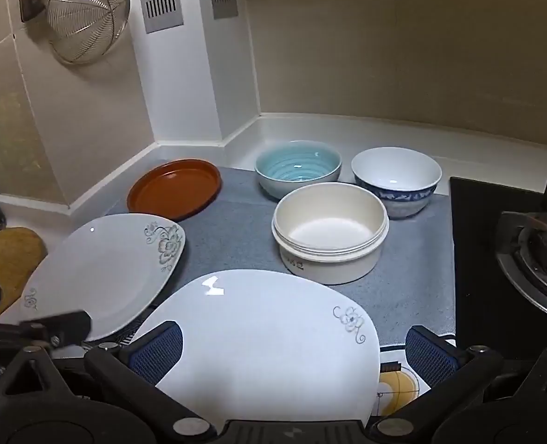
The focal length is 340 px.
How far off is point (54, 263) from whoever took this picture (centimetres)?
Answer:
39.6 centimeters
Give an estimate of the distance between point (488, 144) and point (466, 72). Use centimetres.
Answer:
13.1 centimeters
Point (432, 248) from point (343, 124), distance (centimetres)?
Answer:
33.5 centimeters
